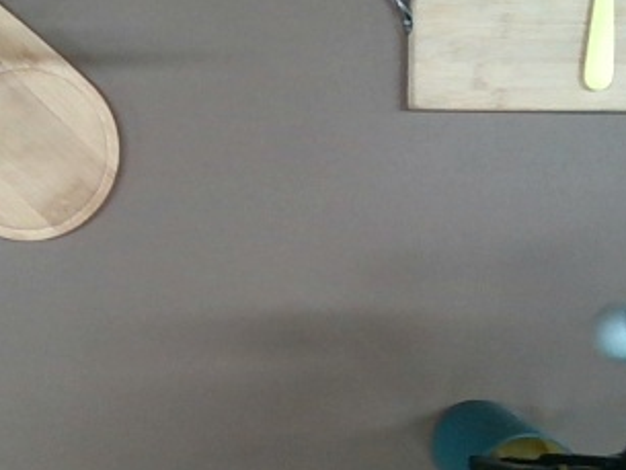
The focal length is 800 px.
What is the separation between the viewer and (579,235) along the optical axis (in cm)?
66.9

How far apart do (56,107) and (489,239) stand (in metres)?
0.355

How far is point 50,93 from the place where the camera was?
1.908 feet

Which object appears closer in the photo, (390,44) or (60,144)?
(60,144)

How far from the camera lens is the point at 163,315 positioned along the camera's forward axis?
618mm

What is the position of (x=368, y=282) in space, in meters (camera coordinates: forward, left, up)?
(0.643, -0.042, -0.038)

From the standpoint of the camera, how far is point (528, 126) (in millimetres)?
654

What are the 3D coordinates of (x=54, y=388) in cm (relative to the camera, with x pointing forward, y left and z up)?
(60.9, 20.4, -12.2)

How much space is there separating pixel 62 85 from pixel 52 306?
0.170m

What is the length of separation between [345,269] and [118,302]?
0.182 m

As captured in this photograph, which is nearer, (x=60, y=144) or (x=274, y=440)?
(x=60, y=144)

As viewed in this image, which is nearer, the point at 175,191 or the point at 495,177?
the point at 175,191

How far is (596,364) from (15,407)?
0.474 metres

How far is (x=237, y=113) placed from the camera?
0.616 metres

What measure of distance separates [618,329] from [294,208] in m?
0.314

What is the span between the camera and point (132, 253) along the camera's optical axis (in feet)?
2.003

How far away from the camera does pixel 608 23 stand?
0.636 meters

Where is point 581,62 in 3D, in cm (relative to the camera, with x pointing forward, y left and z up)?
(64.0, -20.6, 13.3)

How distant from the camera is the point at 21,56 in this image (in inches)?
22.69

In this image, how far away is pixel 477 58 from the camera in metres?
0.626

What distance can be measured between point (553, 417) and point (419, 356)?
4.97 inches
